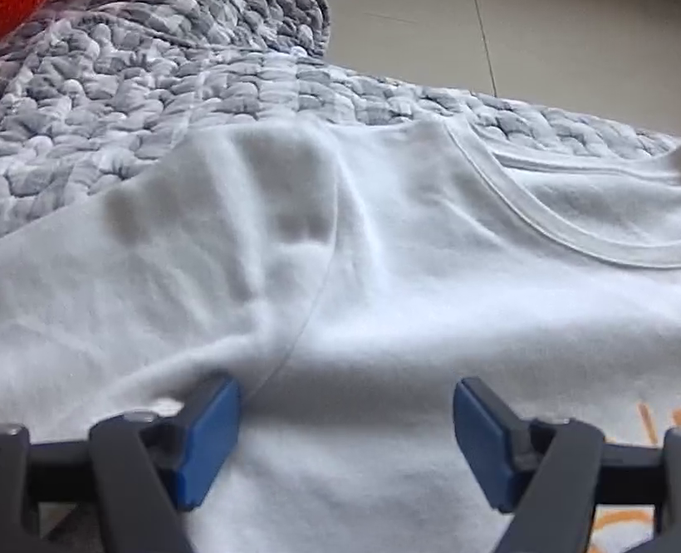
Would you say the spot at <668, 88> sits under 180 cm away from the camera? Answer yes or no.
yes
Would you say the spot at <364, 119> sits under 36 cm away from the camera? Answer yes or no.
yes
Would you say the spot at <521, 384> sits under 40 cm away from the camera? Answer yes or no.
yes
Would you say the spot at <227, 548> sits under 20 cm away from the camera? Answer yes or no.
yes
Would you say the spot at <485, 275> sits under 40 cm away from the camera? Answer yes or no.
yes
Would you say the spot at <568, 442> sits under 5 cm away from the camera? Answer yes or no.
no
